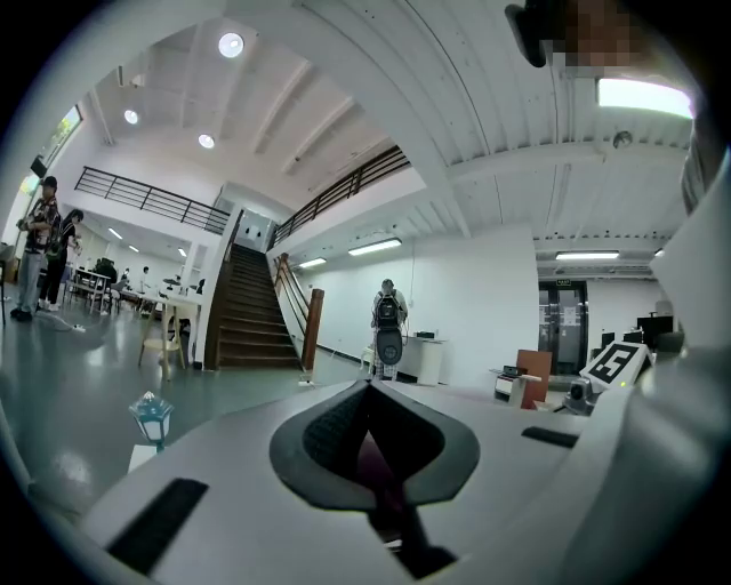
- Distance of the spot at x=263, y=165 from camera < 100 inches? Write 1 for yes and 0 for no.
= 0
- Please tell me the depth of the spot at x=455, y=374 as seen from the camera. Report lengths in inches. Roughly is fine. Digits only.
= 89
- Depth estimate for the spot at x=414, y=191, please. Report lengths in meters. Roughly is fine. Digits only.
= 1.76
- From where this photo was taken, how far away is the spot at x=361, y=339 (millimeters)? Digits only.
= 3577
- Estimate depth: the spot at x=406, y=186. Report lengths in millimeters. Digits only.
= 1844
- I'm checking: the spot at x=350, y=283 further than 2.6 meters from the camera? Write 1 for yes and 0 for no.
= 1
